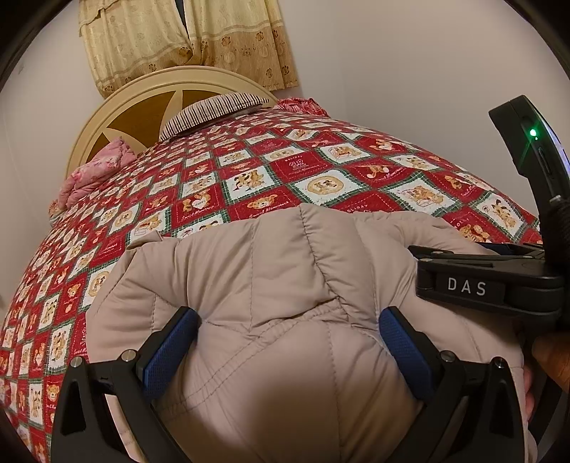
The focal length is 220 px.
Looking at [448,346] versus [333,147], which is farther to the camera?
[333,147]

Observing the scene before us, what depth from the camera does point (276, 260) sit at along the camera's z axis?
11.9 centimetres

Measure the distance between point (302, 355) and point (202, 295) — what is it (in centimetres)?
7.1

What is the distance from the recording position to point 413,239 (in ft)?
0.528

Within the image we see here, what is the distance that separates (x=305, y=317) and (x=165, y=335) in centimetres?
6.7

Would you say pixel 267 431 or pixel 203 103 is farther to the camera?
pixel 203 103

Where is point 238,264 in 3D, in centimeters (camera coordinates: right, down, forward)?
(-2.8, 1.2, 12.5)

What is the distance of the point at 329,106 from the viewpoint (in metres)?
1.555

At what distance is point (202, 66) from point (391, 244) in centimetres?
163.0

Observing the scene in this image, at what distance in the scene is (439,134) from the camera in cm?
96.0

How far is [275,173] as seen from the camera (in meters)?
0.361

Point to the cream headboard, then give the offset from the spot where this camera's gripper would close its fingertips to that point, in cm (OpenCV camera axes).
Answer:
(142,107), offset (-98.0, -96.3, 89.1)

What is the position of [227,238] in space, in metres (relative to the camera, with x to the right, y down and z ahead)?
(-0.038, -0.004, 0.136)

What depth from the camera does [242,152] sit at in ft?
1.635

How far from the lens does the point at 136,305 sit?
11.5 cm

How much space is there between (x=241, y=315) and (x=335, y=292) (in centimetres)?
4.9

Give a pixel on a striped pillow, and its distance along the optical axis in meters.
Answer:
(213,110), 0.988 meters

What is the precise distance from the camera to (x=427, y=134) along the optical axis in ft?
3.428

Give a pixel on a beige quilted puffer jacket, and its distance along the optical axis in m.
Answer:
[270,278], 0.114 m

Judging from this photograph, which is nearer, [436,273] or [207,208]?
[436,273]
